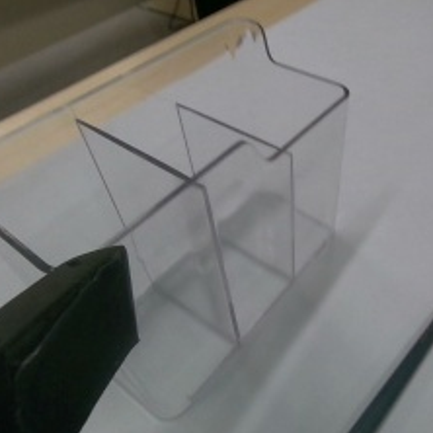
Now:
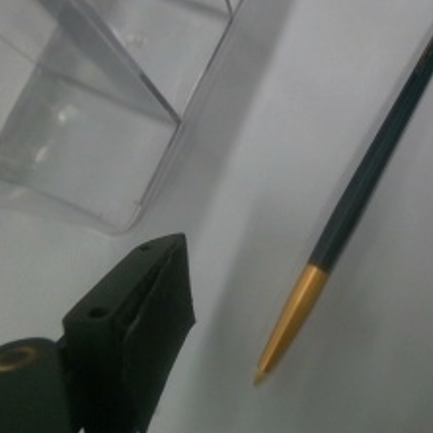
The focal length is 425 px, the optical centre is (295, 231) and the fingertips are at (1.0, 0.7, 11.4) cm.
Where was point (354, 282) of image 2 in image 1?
out of view
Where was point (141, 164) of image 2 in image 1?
[201, 368]
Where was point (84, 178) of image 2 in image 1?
[155, 370]
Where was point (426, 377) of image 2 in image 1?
out of view
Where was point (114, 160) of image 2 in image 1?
[181, 361]
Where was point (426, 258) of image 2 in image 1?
out of view
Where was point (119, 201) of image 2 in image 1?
[175, 393]
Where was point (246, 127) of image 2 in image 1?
[287, 357]
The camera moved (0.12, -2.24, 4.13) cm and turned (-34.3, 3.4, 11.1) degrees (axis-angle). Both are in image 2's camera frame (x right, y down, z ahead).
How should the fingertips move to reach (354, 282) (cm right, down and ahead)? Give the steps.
In image 1: out of view, so can't triangulate
Depth by eye ≈ 13.4 cm
Right of the camera = (x - centre x) * depth / focal length = (354 - 295) * 13.4 / 425 = 1.9 cm
Down from the camera = (y - centre y) * depth / focal length = (282 - 231) * 13.4 / 425 = 1.6 cm
Offset = (right, down, depth) - fingertips = (1.9, 1.6, 13.4) - (1.0, 0.7, 11.4) = (0.9, 0.9, 2.0) cm
Would closing now pinch that exact spot? no
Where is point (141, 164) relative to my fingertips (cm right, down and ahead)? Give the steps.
In image 1: (201, 368)
Lens distortion: small
Corrected for the turn = (201, 368) rotated by (34.3, -3.4, -11.1) degrees = (179, 126)
Parallax in x = 179 - 141 = 38 px
Pixels from centre = 179 - 295 = -116 px
Depth = (focal length * move right - pixels from centre * move ahead) / parallax = (425 * 0.12 - (-116) * 4.13) / 38 = (51 - (-479.08)) / 38 = 530.08 / 38 = 13.9 cm
Right of the camera = (x - centre x) * depth / focal length = (141 - 295) * 13.9 / 425 = -5.0 cm
Down from the camera = (y - centre y) * depth / focal length = (164 - 231) * 13.9 / 425 = -2.2 cm
Offset = (right, down, depth) - fingertips = (-5.0, -2.2, 13.9) - (1.0, 0.7, 11.4) = (-6.0, -2.9, 2.5) cm
Would closing now pinch that exact spot? no
